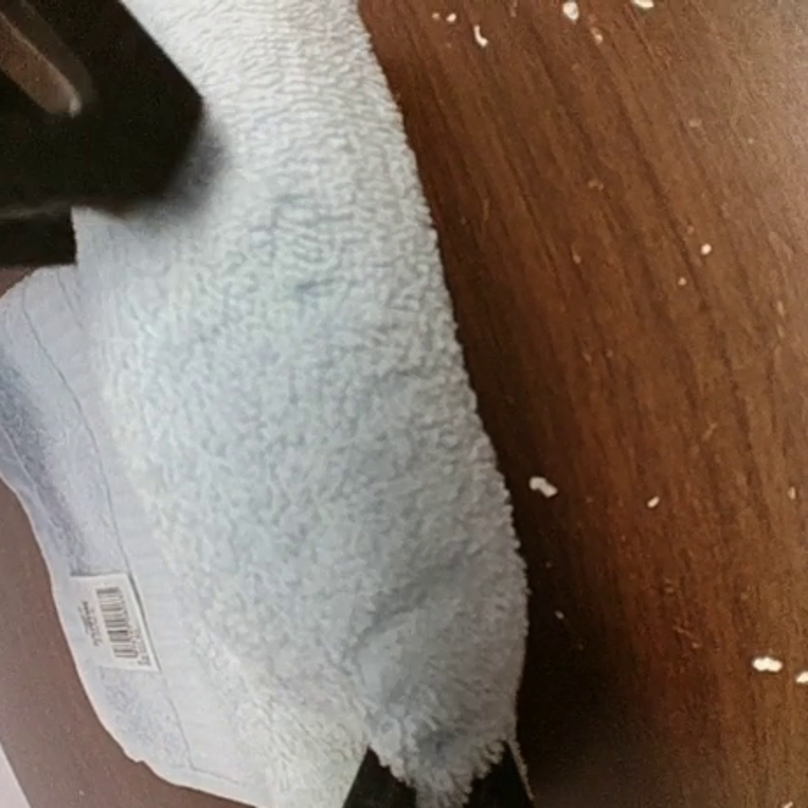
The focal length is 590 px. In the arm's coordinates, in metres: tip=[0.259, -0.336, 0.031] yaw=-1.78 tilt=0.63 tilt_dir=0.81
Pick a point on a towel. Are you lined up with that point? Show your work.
Towel: pixel (280, 411)
Going straight down, the gripper lands at: (495, 692)
Error right in the image ≈ -0.011 m
Error up in the image ≈ 0.058 m
Image right, in the arm's axes = (cos(yaw), sin(yaw)) = (cos(-1.78), sin(-1.78)) = (-0.208, -0.978)
Image up, in the arm's axes = (-sin(yaw), cos(yaw)) = (0.978, -0.208)
Move = error right · image right + error up · image up = -0.011 · (-0.208, -0.978) + 0.058 · (0.978, -0.208) = (0.059, -0.001) m
Target = tip + move = (0.259, -0.336) + (0.059, -0.001) = (0.318, -0.337) m
Length of the move = √(0.059² + (-0.001)²) = 0.059 m
Lined up (within 0.02 m)? 0.059 ≥ 0.02, so no
